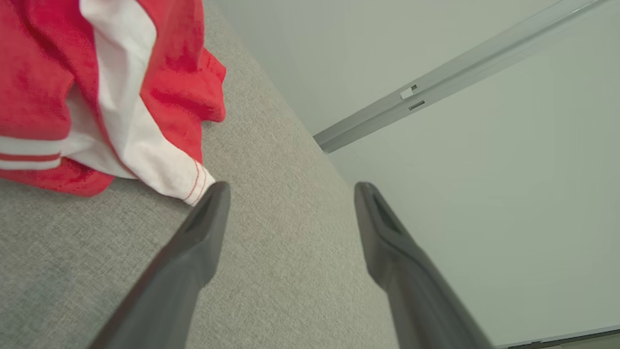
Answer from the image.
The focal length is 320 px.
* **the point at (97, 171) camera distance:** 5.5 inches
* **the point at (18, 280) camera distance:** 4.4 inches
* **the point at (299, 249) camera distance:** 11.0 inches
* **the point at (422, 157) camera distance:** 30.2 inches
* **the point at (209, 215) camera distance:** 3.5 inches
